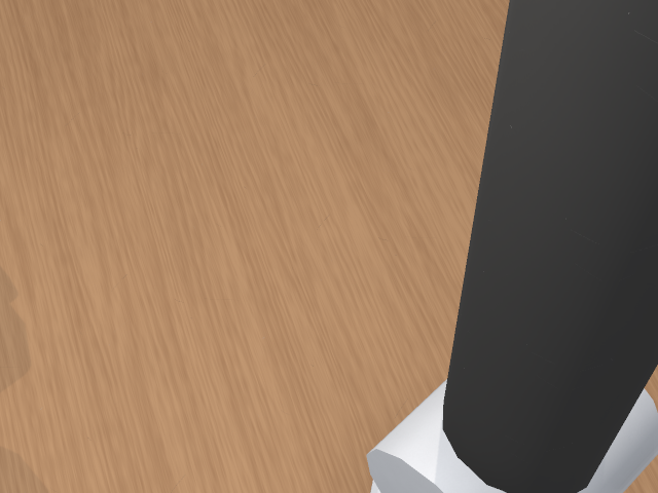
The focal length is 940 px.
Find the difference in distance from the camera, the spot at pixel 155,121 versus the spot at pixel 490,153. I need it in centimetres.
approx. 48.1 centimetres
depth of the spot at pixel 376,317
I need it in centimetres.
approx. 66.7 centimetres
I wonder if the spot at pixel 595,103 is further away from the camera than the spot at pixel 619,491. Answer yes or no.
no
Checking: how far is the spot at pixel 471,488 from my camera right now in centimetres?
approx. 41.8 centimetres
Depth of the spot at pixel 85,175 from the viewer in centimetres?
approx. 72.2 centimetres
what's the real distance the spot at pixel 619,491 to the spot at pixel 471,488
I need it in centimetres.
approx. 9.0 centimetres
